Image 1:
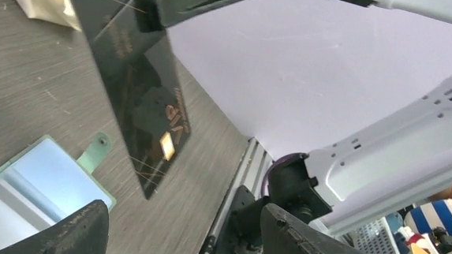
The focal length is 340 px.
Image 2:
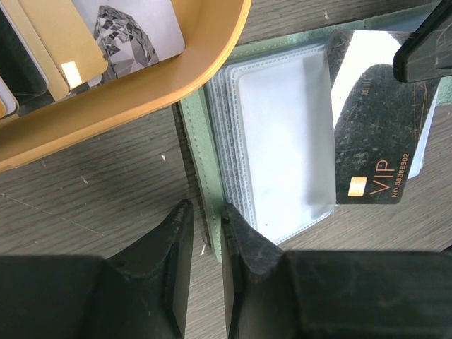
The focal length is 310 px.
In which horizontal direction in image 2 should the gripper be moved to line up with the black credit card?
right

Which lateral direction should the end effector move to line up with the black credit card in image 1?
left

